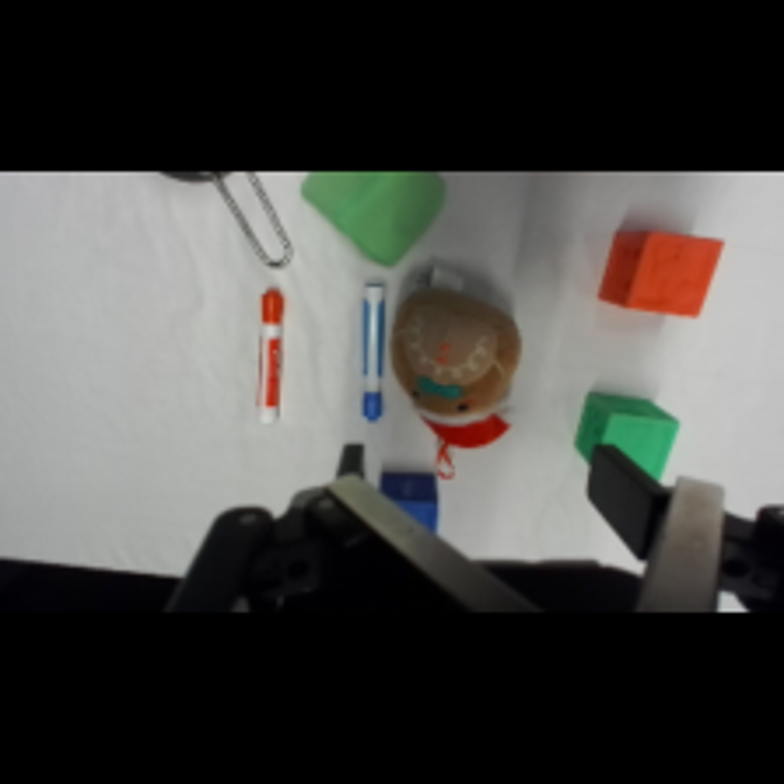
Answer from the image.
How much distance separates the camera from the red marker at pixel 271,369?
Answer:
14.8in
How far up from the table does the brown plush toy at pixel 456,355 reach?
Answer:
3.0in
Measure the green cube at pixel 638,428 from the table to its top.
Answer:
2.3in
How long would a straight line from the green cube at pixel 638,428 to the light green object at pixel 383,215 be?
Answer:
10.1in
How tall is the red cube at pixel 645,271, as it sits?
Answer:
2.1in
